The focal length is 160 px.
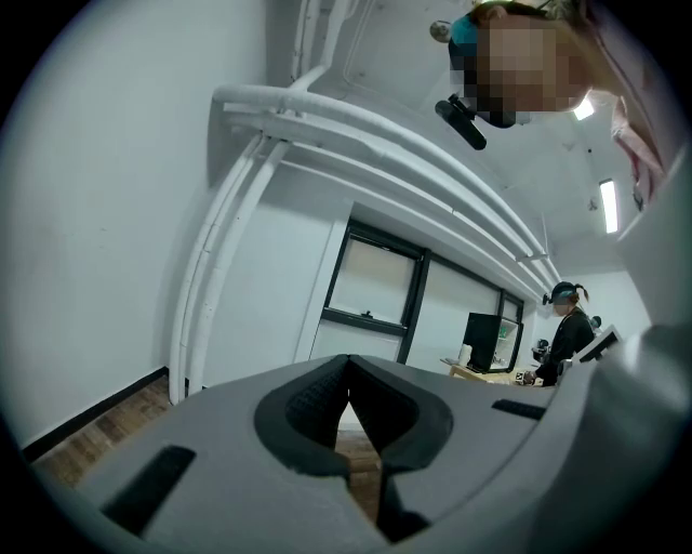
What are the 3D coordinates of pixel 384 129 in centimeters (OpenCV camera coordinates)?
(20.5, -82.0, 71.4)

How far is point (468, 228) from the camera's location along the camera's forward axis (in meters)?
1.399

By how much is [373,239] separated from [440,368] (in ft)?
5.595

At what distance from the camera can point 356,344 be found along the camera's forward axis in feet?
4.776

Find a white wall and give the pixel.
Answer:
[118,215]

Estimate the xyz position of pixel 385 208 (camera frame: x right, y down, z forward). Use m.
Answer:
(0.313, -0.562, 1.271)

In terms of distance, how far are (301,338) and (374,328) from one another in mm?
713

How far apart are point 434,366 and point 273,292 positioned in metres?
1.876

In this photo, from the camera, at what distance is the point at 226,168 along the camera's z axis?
0.983 meters

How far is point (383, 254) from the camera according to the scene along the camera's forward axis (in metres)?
1.583

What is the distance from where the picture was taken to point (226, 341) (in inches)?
36.33

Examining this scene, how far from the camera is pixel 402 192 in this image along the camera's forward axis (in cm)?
125.8

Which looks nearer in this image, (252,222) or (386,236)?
(252,222)

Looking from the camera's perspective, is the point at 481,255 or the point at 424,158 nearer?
the point at 424,158

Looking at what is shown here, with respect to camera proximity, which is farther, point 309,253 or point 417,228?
point 417,228

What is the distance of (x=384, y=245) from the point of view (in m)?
1.540

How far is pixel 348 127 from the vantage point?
85.4 centimetres

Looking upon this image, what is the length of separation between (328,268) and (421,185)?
912mm
